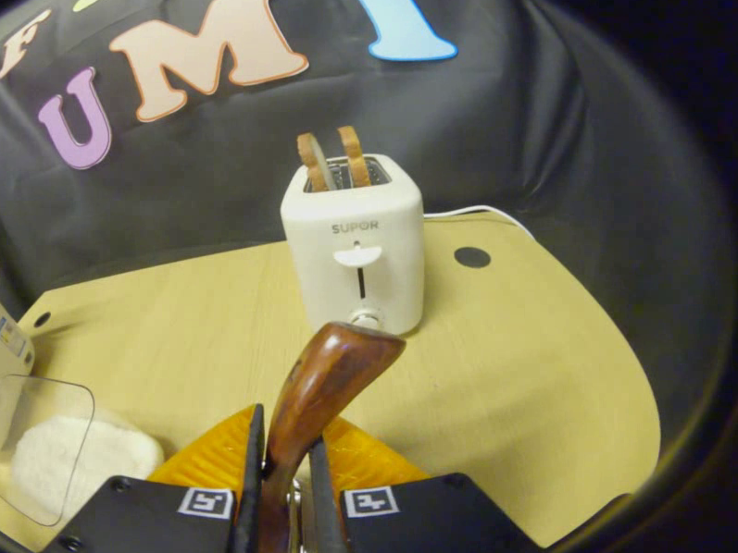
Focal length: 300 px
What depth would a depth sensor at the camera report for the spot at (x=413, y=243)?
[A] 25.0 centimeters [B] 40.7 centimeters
[A]
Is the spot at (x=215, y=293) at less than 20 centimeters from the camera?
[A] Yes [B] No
[B]
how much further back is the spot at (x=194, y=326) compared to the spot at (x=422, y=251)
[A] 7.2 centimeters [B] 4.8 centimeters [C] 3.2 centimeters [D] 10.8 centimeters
[A]
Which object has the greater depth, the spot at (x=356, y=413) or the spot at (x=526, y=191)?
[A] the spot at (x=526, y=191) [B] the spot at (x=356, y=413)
[A]
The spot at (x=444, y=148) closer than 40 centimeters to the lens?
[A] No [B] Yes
[A]
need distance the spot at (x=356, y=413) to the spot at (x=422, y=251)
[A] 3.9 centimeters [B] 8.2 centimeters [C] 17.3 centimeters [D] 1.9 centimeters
[C]
